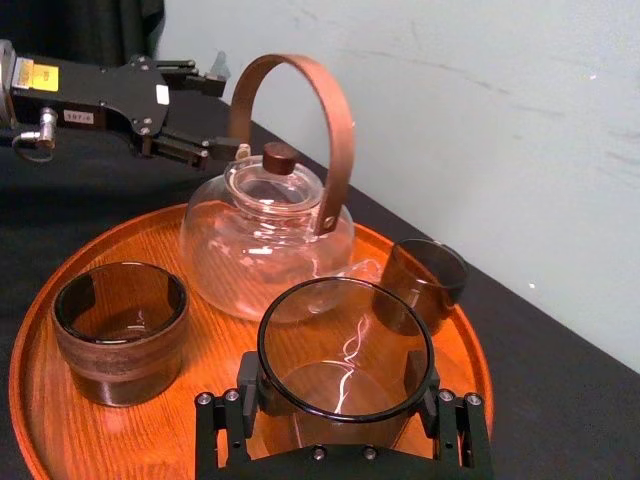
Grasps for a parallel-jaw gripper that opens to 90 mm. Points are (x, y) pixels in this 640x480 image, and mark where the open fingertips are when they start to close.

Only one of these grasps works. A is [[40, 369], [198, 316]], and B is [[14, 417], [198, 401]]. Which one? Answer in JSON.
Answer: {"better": "A", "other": "slips"}

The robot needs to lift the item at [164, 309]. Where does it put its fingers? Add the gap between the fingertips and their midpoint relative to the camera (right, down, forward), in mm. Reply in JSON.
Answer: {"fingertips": [[38, 349], [202, 323]], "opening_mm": 90, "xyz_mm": [-119, 55, 239]}

